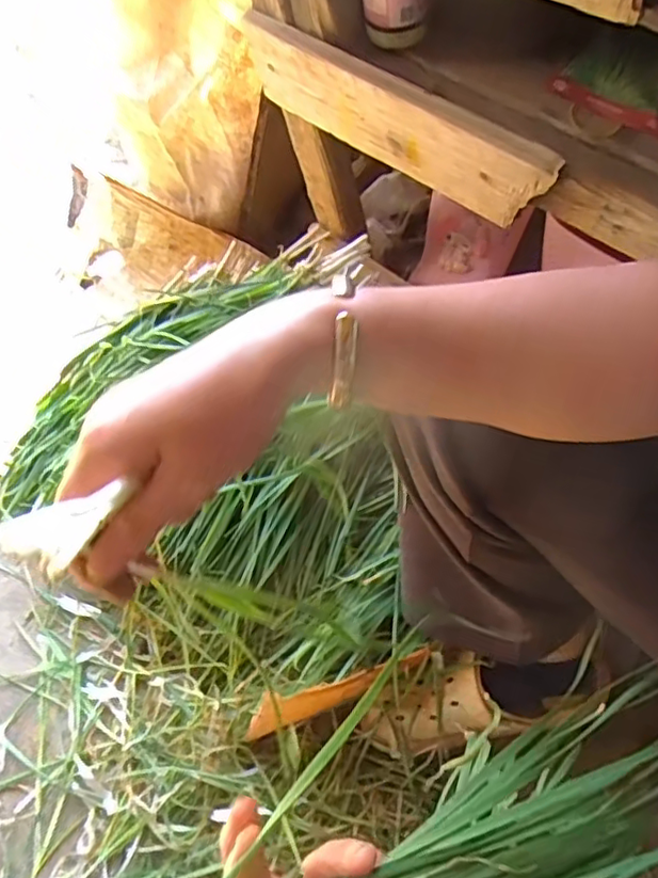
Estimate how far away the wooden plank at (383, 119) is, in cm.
58.3
